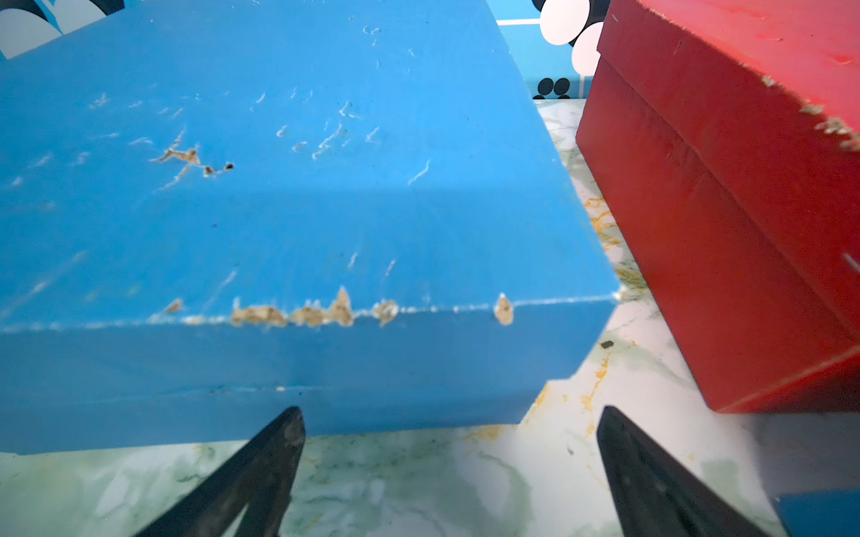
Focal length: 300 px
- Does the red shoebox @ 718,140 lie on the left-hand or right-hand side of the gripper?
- right
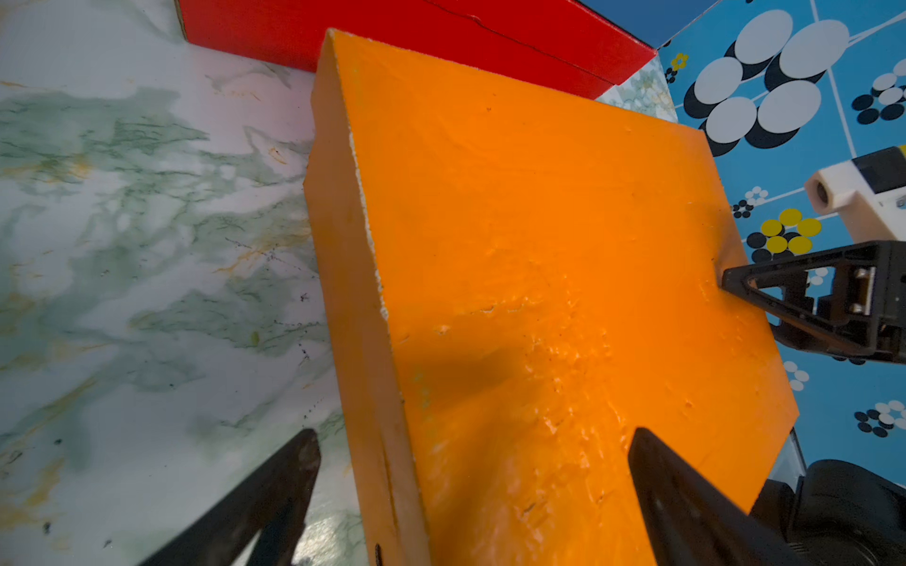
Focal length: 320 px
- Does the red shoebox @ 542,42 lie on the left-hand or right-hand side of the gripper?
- right
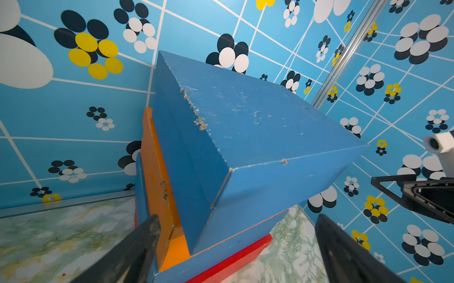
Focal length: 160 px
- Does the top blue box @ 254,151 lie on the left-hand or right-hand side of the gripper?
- right
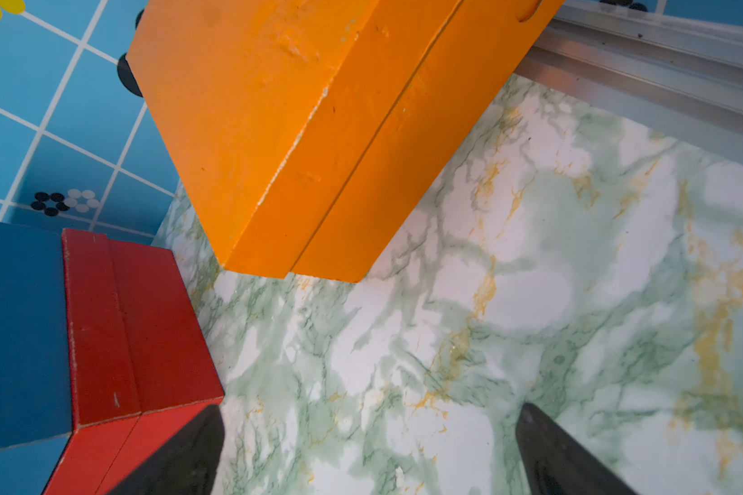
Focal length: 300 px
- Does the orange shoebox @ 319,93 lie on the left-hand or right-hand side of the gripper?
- left
